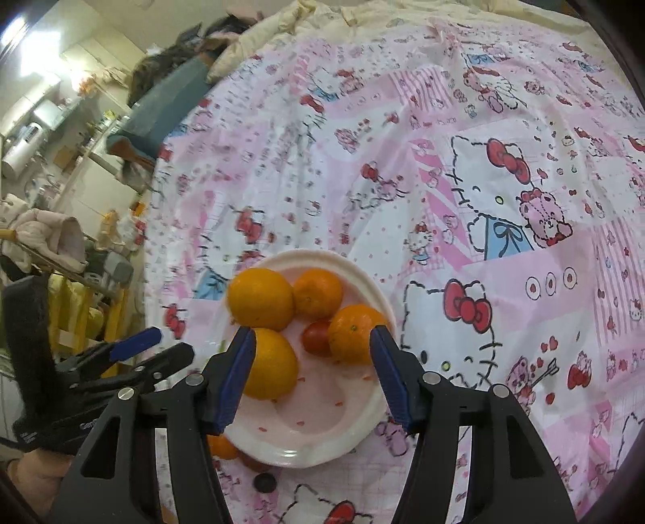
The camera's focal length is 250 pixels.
**Question:** I need to know which of the point at (339, 447) and the point at (388, 215) is farther from the camera. Reply in plain English.
**Answer:** In terms of distance to the camera, between the point at (339, 447) and the point at (388, 215) the larger belongs to the point at (388, 215).

**Question:** Estimate depth: the point at (308, 220). Reply in plain English.
**Answer:** The depth of the point at (308, 220) is 0.256 m.

**Question:** Which is nearer to the camera, would you say: the point at (198, 251) or the point at (125, 234)? Reply in plain English.
**Answer:** Between the point at (125, 234) and the point at (198, 251), the nearer to the camera turns out to be the point at (198, 251).

**Question:** Say the depth of the point at (326, 300). Reply in plain English.
**Answer:** The distance between the lens and the point at (326, 300) is 0.199 m.

**Question:** Depth to the point at (269, 296), please. Reply in plain English.
**Answer:** In camera coordinates, the point at (269, 296) has a depth of 0.204 m.

